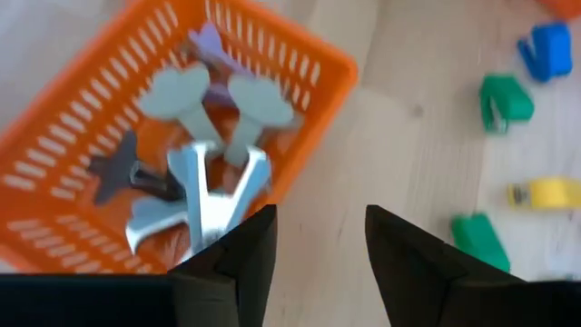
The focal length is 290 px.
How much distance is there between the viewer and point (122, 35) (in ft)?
0.47

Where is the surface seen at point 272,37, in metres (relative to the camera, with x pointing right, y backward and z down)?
(-0.011, -0.156, -0.069)

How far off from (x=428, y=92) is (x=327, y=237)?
12.6 cm

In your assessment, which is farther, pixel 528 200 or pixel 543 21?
pixel 543 21

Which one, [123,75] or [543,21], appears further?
[543,21]

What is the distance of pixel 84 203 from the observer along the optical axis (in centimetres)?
16.9

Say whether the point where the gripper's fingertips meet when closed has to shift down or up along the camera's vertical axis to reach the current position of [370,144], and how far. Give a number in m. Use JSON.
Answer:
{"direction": "up", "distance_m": 0.033}

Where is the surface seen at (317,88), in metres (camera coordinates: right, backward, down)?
(0.014, -0.168, -0.044)

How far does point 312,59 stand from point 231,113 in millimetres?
65

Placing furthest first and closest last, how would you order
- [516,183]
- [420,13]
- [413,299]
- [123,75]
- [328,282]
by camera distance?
[420,13] > [516,183] > [328,282] > [123,75] > [413,299]

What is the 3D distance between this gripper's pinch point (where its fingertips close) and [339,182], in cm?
8.2

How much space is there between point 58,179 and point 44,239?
0.04 metres

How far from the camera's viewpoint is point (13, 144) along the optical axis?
125mm

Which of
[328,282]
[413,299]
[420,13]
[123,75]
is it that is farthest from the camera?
[420,13]

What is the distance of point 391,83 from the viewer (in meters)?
0.21

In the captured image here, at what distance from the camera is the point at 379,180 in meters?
0.19

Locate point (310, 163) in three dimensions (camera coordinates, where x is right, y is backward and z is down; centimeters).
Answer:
(1.1, -19.0, -0.2)

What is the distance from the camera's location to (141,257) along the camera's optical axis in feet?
0.53

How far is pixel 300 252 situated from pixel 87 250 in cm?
11.1

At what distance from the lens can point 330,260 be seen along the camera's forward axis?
17.7 cm

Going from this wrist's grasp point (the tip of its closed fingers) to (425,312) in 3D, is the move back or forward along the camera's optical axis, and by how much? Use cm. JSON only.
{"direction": "back", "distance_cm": 4.3}

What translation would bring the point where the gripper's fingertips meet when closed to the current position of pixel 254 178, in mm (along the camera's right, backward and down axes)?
(-29, -39, -13)

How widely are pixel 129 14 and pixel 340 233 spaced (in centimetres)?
16.3

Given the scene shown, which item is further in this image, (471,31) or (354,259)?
(471,31)

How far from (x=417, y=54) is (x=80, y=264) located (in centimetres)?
24.1

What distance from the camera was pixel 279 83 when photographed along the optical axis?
0.593 feet

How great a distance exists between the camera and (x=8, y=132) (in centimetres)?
12.4
